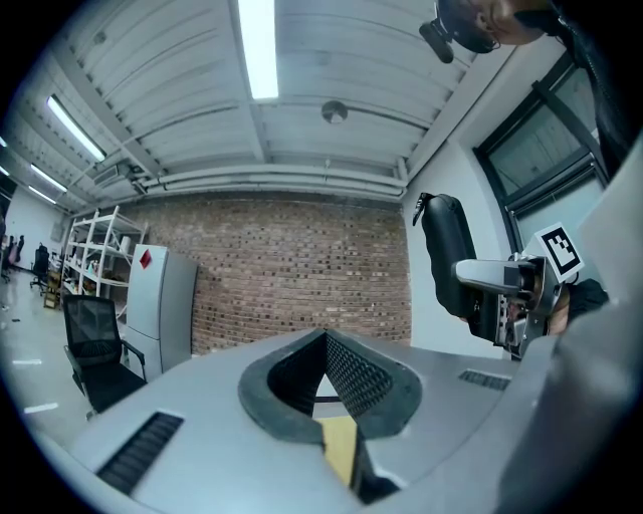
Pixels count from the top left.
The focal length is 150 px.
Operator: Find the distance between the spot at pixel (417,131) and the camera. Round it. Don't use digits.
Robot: one hundred twenty-one centimetres
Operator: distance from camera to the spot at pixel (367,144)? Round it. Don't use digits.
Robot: one hundred forty-nine centimetres
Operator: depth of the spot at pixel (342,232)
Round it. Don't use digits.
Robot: one hundred eighty-three centimetres
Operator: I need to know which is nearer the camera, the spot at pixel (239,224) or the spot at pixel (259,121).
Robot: the spot at pixel (259,121)
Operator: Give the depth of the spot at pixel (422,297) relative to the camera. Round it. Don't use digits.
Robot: one hundred fifty-one centimetres
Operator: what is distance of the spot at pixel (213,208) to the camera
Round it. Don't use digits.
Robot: one hundred seventy-three centimetres
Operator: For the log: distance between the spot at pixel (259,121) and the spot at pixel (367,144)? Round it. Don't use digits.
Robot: one hundred nineteen centimetres
